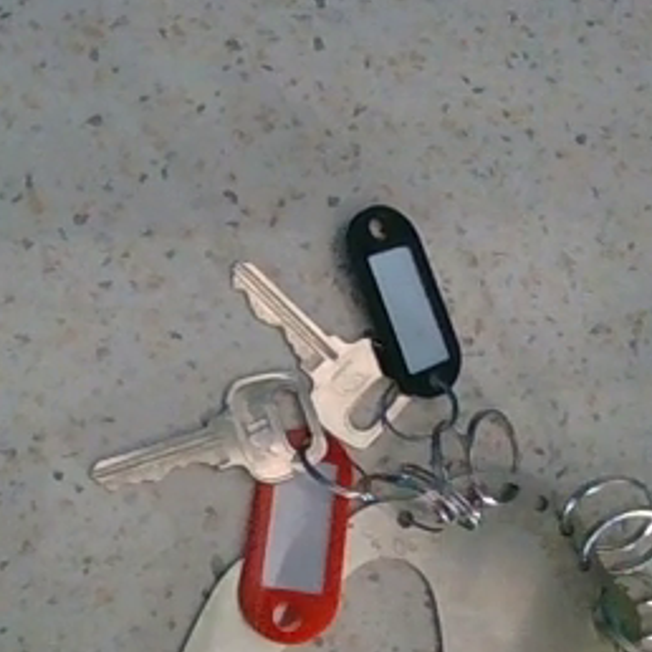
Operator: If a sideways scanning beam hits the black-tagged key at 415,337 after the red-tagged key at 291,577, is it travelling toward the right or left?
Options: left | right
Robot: right
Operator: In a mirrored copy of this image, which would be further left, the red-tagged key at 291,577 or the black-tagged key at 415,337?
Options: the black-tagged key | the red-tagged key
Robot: the black-tagged key
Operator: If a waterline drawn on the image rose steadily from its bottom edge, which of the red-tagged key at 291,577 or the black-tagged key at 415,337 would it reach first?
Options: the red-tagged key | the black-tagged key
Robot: the red-tagged key
